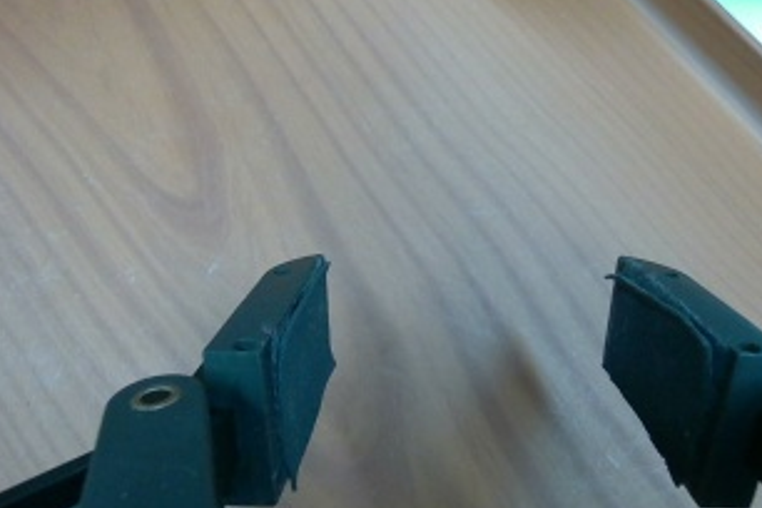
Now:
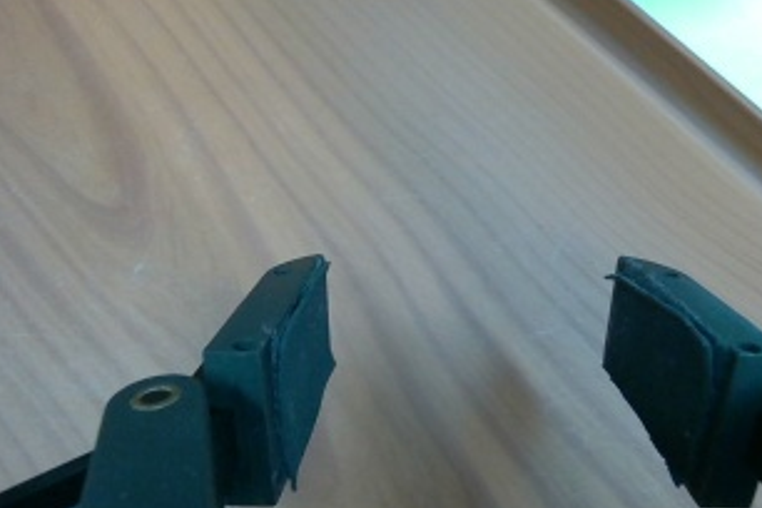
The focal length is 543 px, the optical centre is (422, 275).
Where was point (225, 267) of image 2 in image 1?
hidden
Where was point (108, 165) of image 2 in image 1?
[184, 155]
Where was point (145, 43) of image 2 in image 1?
[225, 27]
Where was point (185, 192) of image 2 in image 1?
[264, 190]
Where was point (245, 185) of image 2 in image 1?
[326, 187]
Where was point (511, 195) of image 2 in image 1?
[601, 217]
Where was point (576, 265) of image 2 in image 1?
hidden
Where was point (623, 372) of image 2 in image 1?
on the gripper
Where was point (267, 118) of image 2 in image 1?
[351, 116]
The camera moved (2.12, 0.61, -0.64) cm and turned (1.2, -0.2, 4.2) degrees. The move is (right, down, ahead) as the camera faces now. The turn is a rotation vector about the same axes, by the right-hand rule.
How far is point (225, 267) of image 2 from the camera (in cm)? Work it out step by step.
Same point in image 1: hidden, so can't triangulate
Depth ≈ 13.2 cm
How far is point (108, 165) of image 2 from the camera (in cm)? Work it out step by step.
Same point in image 1: (184, 155)
Lens distortion: small
With the camera's turn undone = (184, 155) rotated by (-1.2, 0.2, -4.2) degrees = (180, 185)
Disparity in x = 180 - 108 = 72 px
Pixels from centre = 180 - 422 = -242 px
Depth = (focal length · move right - pixels from centre · move ahead) / disparity = (543 · 2.12 - (-242) · (-0.64)) / 72 = (1151.16 - 154.88) / 72 = 996.28 / 72 = 13.8 cm
